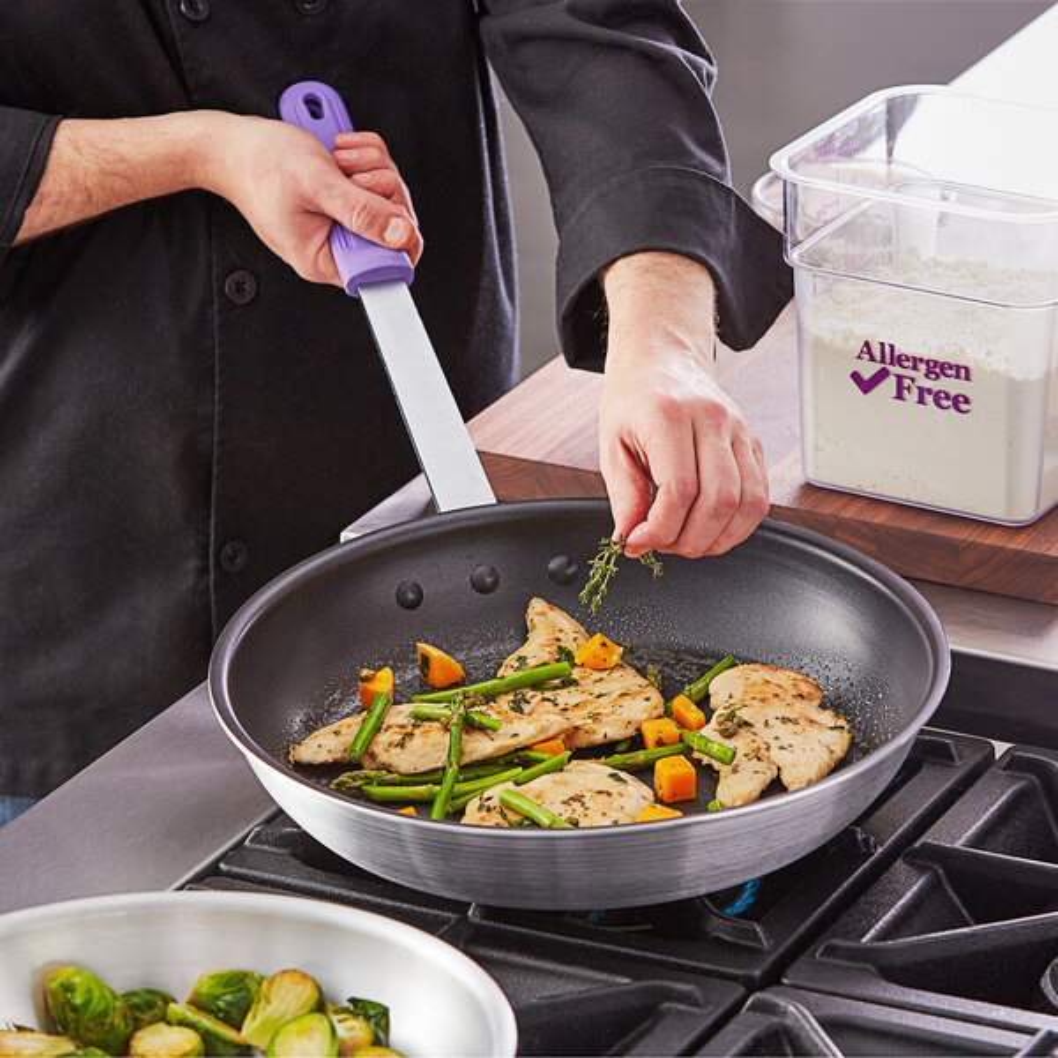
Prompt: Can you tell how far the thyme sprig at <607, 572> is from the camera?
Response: 128.5 centimetres

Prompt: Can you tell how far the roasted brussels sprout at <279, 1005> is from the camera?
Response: 97.6 centimetres

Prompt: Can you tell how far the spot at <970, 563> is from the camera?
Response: 133.9 centimetres

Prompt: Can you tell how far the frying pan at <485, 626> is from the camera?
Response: 131.2 centimetres

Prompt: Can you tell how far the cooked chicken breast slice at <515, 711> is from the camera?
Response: 121.2 centimetres

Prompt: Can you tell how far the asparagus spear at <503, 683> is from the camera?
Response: 122.4 centimetres

